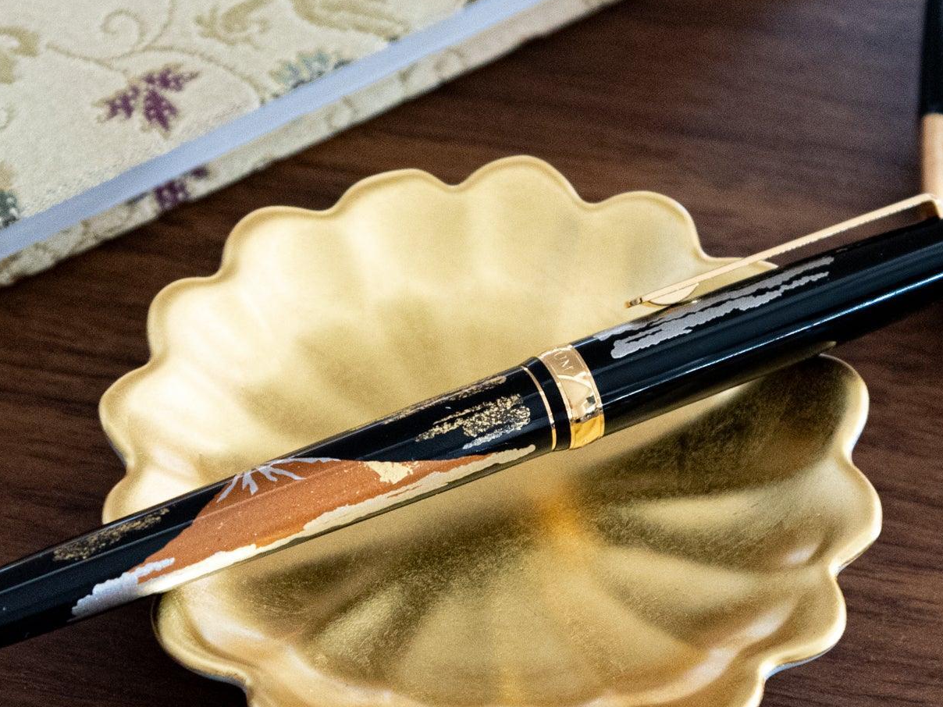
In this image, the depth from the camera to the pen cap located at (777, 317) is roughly 31 centimeters.
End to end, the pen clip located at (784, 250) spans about 4 centimeters.
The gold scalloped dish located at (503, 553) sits 31 centimeters from the camera.
